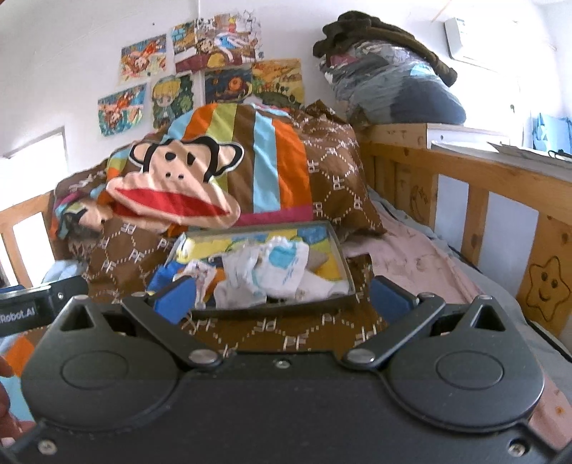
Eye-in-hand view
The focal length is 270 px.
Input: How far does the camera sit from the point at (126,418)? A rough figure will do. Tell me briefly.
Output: 3 cm from the camera.
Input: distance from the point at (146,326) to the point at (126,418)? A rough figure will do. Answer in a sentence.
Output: That's roughly 3 cm.
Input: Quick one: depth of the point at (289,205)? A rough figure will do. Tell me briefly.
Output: 61 cm from the camera.
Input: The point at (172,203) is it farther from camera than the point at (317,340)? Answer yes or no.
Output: Yes
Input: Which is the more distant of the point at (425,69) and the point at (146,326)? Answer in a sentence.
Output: The point at (425,69) is further away.
